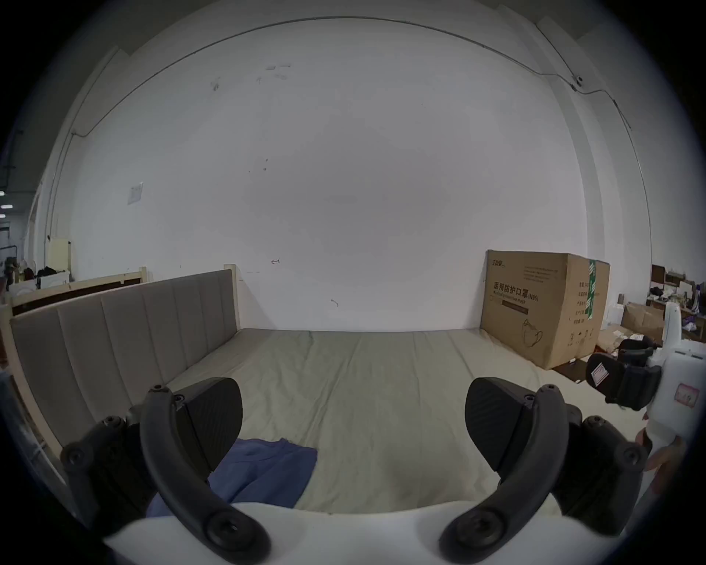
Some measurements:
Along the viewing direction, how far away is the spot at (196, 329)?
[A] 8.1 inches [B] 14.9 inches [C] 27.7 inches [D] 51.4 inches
C
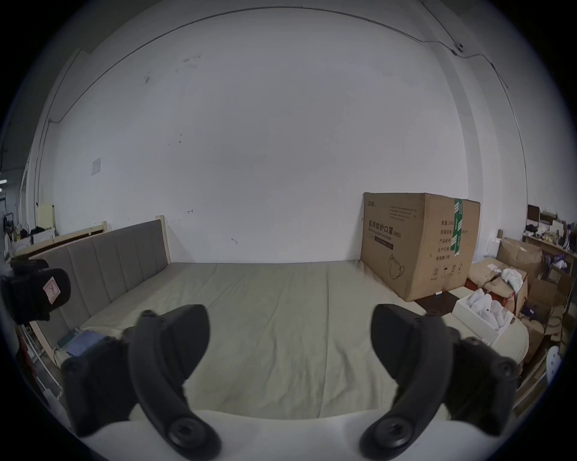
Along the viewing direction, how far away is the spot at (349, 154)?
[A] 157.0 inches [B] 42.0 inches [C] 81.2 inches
B
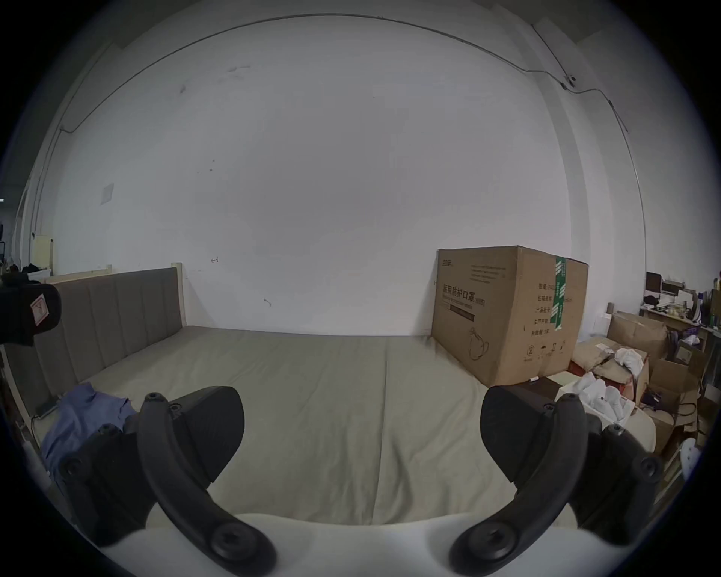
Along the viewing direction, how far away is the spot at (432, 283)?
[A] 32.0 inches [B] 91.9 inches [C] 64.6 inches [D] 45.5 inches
D
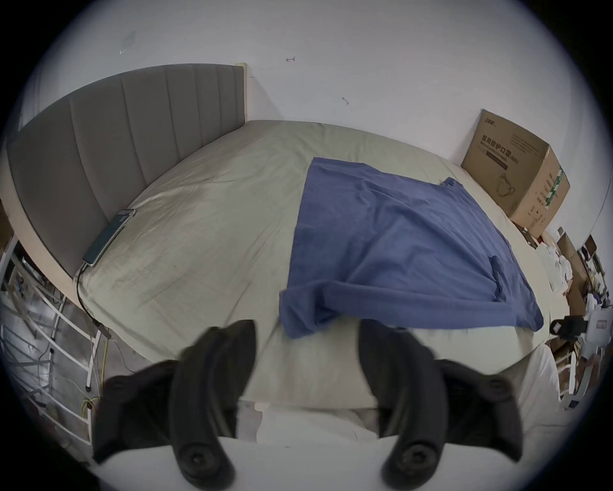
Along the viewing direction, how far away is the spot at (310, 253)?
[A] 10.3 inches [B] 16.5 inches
A
